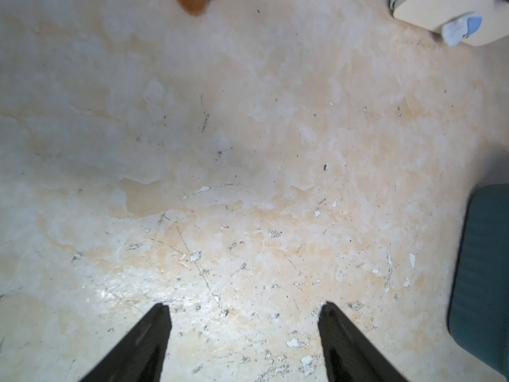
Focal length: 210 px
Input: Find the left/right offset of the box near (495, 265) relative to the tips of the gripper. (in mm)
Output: 301mm to the right
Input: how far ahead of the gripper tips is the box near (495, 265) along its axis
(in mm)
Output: 133mm
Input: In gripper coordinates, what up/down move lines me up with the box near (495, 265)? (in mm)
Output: 105mm down
